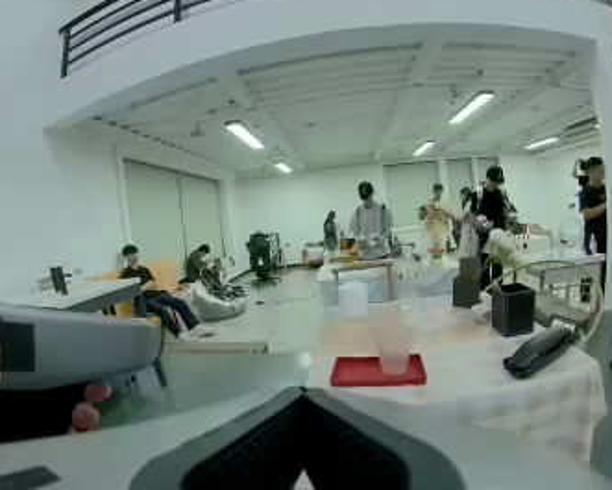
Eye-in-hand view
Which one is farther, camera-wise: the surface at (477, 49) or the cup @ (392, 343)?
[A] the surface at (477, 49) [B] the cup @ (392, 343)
A
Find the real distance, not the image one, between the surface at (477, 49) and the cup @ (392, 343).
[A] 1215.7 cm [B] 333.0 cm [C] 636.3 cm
B
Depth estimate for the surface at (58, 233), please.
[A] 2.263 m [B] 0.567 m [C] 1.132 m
A
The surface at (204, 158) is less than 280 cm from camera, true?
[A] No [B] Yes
A
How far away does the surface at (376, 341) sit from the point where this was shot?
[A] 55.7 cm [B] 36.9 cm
A
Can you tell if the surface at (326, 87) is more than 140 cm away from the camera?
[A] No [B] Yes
B
